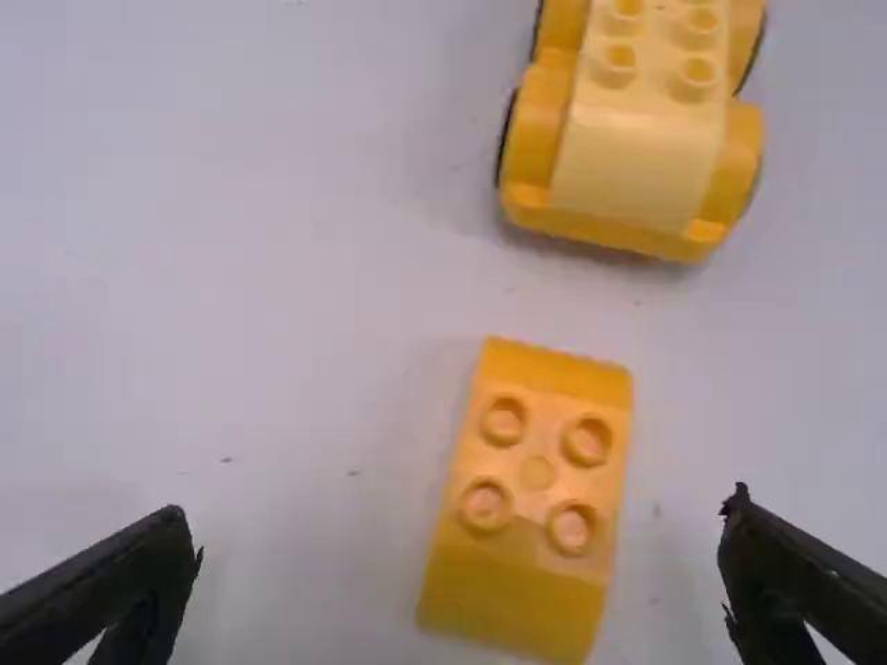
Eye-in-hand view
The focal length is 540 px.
### Before grasping the curved yellow plastic block @ x=537, y=521, should you move the gripper right? Write 1 for yes and 0 for no.
1

